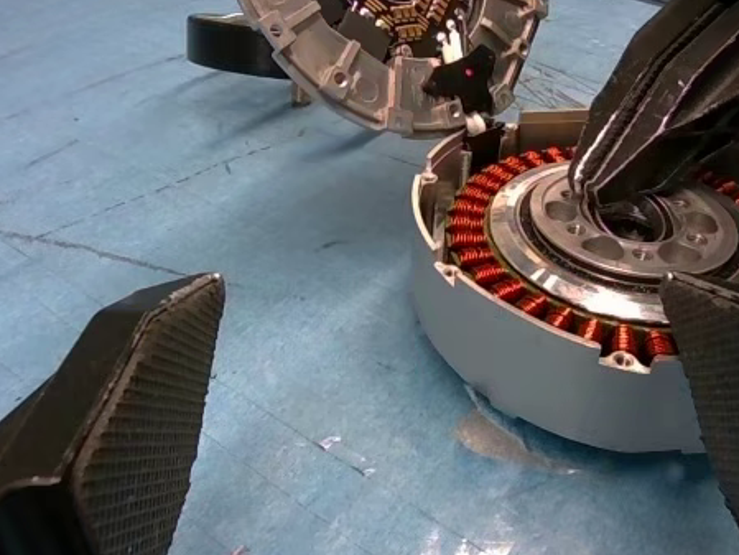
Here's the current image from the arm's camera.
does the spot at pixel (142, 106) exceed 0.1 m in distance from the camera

Yes.

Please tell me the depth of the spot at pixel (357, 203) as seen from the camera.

~0.181 m.

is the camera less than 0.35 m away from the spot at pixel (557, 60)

Yes.

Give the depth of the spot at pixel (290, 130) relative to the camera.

~0.213 m.

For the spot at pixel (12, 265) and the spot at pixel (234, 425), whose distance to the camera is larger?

The spot at pixel (12, 265).

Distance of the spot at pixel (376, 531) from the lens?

~0.109 m.

